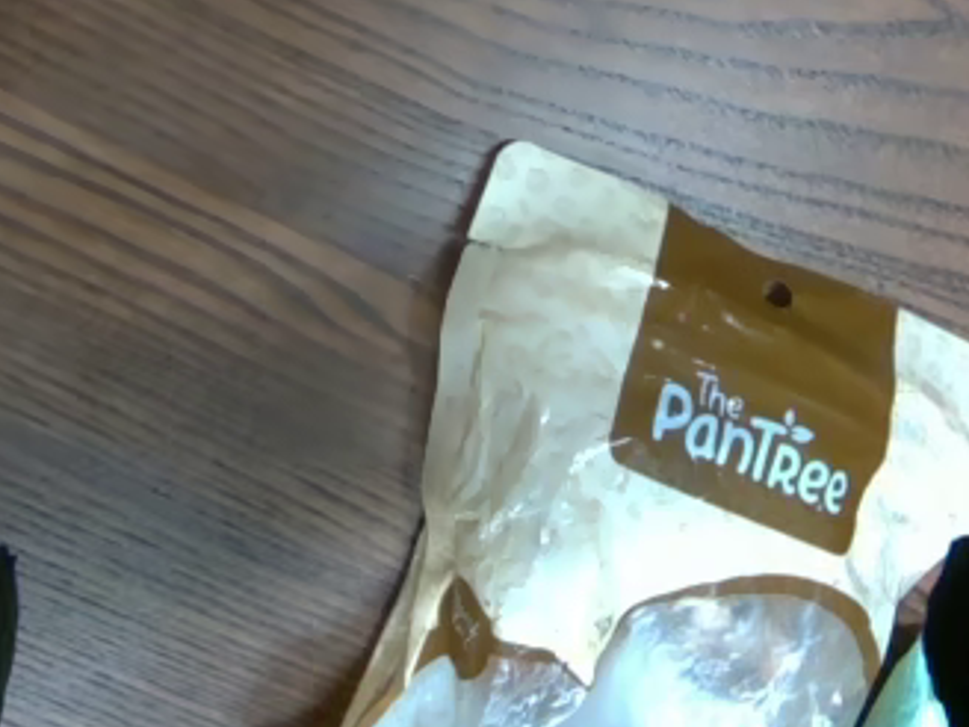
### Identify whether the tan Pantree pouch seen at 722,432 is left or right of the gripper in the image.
Right.

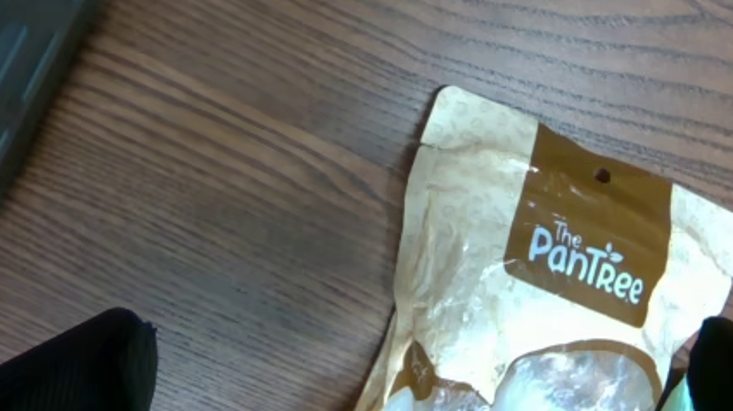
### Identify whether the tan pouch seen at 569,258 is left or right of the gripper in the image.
Right.

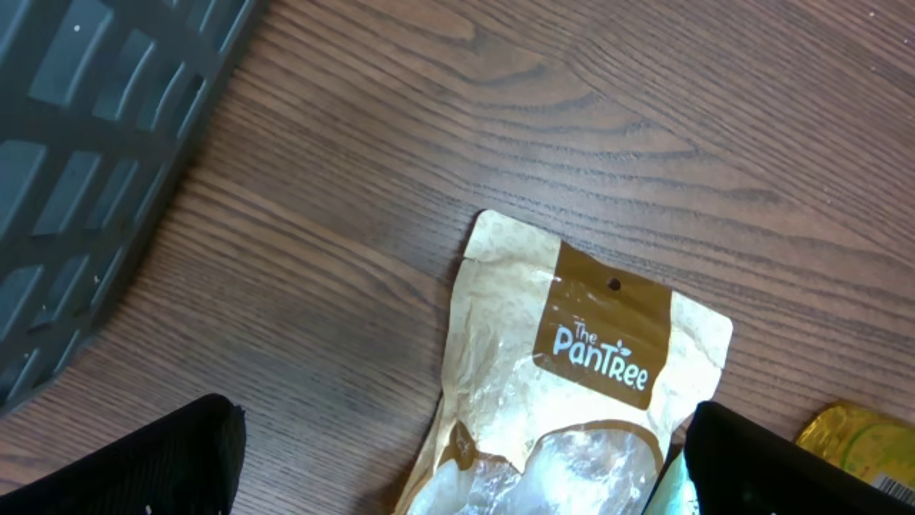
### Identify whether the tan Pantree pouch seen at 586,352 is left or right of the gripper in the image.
Right.

